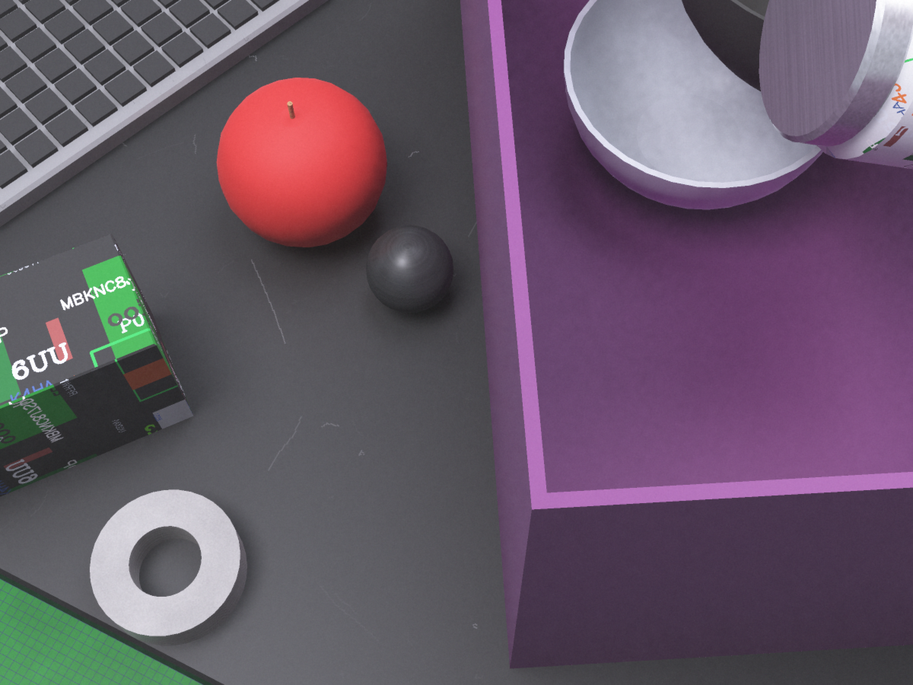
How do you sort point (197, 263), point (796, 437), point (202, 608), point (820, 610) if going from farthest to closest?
point (197, 263) > point (796, 437) > point (202, 608) > point (820, 610)

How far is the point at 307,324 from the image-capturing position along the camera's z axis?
24.36 inches

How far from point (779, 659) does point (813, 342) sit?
15.6cm

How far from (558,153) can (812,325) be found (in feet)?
0.521

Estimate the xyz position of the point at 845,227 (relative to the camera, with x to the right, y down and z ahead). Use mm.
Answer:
(199, -59, 636)

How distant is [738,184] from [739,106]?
0.104 metres

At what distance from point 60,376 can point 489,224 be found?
0.624 ft

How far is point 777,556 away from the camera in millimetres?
405

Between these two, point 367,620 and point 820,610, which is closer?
point 820,610

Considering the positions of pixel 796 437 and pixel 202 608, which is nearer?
pixel 202 608

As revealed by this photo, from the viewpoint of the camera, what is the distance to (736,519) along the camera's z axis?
14.39 inches

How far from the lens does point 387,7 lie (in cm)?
70.6

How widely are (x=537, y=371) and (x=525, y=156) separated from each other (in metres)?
0.125

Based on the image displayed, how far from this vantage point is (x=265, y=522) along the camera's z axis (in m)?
0.574

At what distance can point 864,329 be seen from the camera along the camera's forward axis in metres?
0.611

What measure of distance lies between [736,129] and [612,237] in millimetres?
94

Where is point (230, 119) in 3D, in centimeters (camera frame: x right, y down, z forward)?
(-10.8, -10.7, 59.7)

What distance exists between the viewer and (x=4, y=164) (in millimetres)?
642

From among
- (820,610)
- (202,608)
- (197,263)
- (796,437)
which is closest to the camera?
(820,610)

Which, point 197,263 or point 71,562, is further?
point 197,263

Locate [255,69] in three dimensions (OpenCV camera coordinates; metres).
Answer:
(-0.111, -0.151, 0.688)

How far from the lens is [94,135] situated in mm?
653

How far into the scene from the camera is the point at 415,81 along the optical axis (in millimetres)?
684
